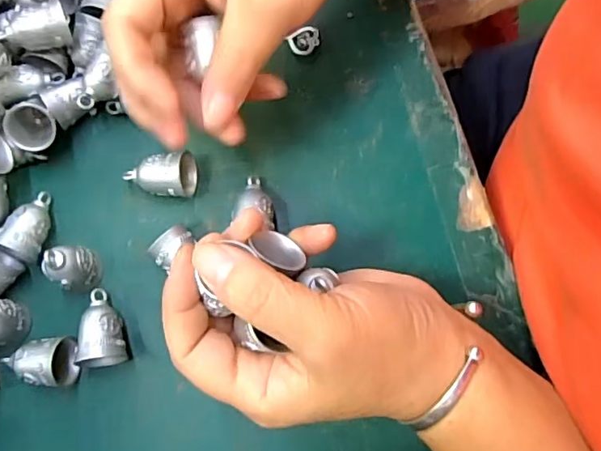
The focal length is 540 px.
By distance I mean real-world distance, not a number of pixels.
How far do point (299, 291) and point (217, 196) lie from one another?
12.7 centimetres

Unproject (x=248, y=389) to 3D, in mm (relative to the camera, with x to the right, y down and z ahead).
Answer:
(-19, 60, 195)

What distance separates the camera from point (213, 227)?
0.943ft

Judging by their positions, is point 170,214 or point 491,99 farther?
point 491,99

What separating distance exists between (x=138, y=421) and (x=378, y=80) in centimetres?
22.3

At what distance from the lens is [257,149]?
0.297 m

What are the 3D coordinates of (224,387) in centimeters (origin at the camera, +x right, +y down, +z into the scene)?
(-2.8, 6.0, 19.6)

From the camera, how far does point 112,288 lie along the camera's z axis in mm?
280

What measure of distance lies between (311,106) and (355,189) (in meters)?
0.055

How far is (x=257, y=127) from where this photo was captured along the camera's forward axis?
30.0 cm

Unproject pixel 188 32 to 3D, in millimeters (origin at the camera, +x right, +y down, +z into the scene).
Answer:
(-49, -84, 232)

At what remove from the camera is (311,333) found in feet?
0.562

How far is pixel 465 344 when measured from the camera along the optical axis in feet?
0.663

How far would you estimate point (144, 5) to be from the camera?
206mm

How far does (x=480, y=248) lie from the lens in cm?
28.1

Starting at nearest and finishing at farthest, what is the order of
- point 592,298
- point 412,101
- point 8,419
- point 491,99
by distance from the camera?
point 592,298
point 8,419
point 412,101
point 491,99

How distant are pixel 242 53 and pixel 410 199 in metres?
0.118

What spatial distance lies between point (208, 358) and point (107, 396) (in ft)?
0.328

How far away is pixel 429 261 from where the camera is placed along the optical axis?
277mm

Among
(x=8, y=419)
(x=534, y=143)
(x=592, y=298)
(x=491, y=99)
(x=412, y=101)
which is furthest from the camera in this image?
(x=491, y=99)

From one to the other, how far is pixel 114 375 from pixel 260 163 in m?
0.135

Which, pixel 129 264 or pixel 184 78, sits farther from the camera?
pixel 129 264

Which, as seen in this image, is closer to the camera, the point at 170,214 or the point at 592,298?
the point at 592,298
